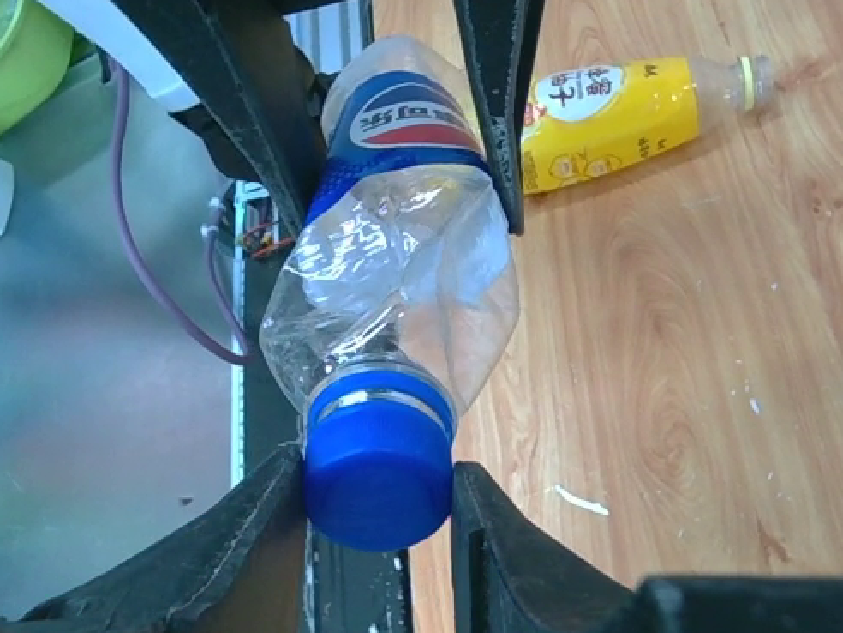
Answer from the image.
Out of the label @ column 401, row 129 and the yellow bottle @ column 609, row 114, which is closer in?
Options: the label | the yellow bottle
the label
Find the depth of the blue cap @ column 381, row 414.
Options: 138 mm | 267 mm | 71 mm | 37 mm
138 mm
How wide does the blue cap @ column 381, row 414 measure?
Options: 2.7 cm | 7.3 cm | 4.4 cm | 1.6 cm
2.7 cm
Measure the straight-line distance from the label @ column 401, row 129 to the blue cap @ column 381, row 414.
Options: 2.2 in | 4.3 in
4.3 in
